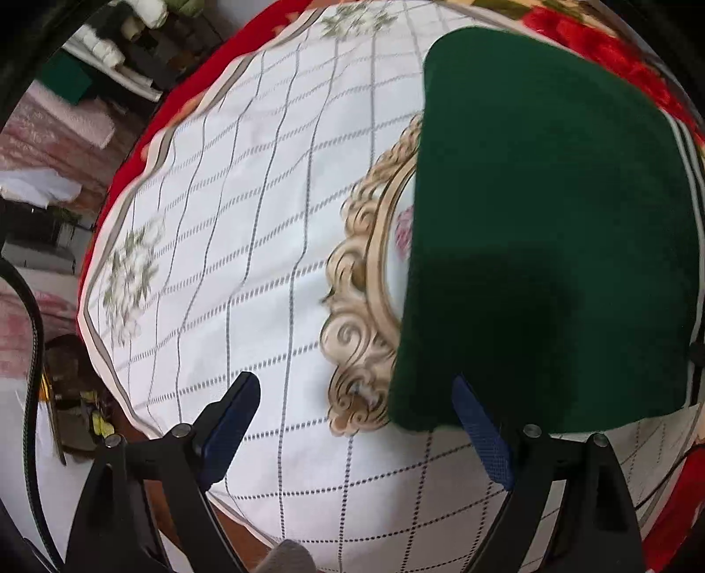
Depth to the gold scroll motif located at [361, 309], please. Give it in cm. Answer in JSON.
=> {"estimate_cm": 18.2}
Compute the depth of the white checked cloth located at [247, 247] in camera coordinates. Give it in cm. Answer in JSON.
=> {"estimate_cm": 21.7}
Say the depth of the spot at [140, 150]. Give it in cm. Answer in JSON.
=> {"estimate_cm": 29.6}
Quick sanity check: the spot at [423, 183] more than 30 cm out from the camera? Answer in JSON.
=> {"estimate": false}
